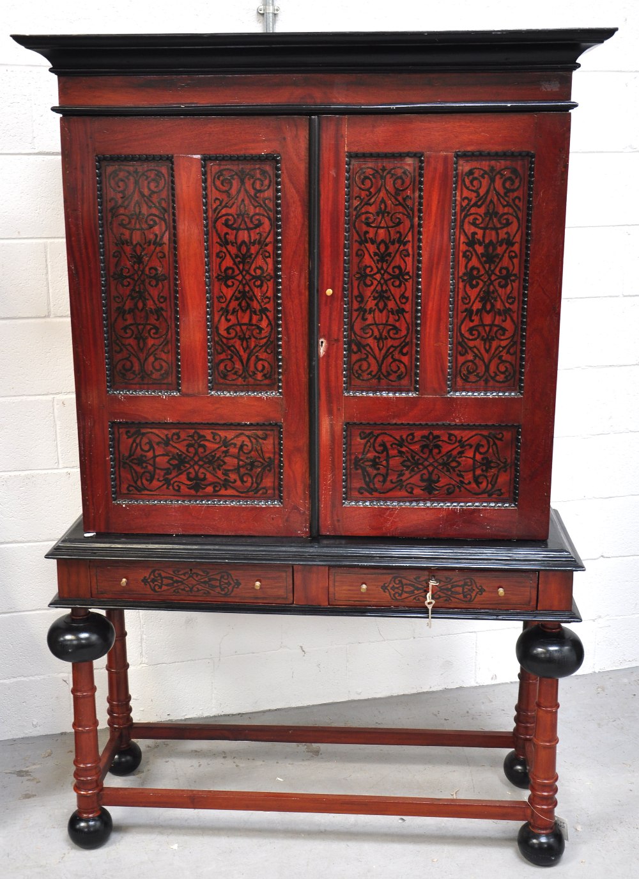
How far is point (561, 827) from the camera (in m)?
2.68
